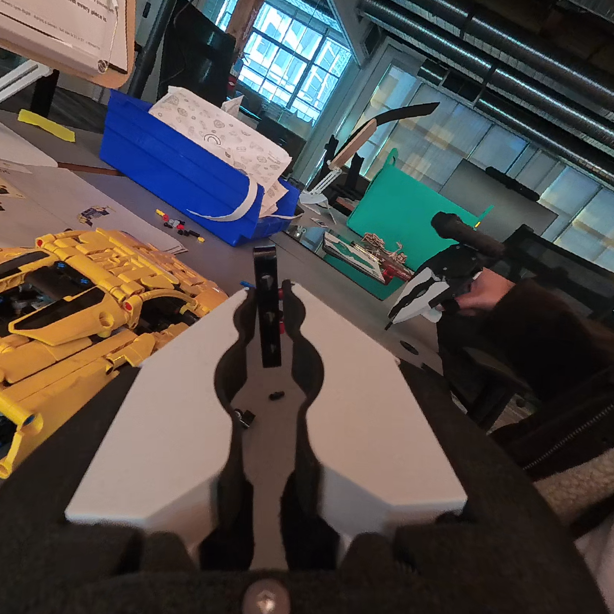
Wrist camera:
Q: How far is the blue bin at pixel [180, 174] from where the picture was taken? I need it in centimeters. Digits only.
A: 59.6
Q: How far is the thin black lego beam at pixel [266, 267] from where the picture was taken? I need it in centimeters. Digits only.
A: 14.2
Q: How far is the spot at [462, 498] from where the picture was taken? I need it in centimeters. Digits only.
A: 6.7
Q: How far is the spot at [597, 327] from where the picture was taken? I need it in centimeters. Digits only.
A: 55.8
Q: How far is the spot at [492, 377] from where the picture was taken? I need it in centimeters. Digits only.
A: 73.7
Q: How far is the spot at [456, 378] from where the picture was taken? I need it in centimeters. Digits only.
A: 82.0
